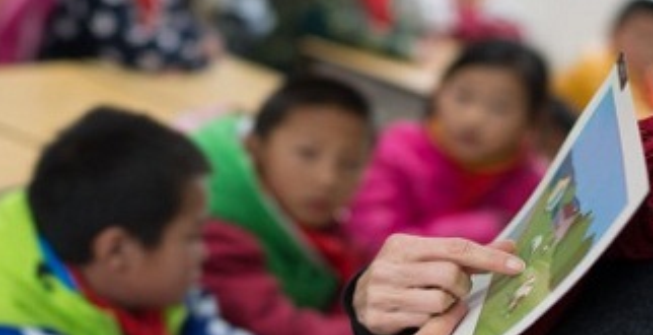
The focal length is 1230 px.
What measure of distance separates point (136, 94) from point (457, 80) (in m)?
0.95

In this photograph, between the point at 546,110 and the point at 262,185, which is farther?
the point at 546,110

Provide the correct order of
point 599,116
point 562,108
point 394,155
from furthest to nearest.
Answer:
point 562,108
point 394,155
point 599,116

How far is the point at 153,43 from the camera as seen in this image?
11.7ft

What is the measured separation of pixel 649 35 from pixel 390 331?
3.56 meters

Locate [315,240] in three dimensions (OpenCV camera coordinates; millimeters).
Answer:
(-20, 127, 2152)

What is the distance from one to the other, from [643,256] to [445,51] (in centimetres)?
415

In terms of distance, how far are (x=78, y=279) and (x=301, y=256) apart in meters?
0.57

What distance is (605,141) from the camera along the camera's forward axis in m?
0.92

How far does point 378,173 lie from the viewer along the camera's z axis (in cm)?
282

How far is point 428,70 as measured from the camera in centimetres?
464

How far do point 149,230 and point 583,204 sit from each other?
85 cm

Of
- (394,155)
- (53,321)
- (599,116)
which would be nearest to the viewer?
(599,116)

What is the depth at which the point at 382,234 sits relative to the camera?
268 centimetres

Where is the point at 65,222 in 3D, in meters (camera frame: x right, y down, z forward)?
(-0.34, 0.07, 1.62)

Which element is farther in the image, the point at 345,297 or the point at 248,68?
the point at 248,68

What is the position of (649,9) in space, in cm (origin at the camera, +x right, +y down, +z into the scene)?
(118, -58, 455)

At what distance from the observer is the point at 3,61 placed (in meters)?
3.50

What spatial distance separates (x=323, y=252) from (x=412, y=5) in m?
3.01

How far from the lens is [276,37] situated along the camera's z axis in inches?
175

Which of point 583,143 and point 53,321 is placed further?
point 53,321

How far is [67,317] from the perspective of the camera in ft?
5.16

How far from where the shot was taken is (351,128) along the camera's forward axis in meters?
2.20
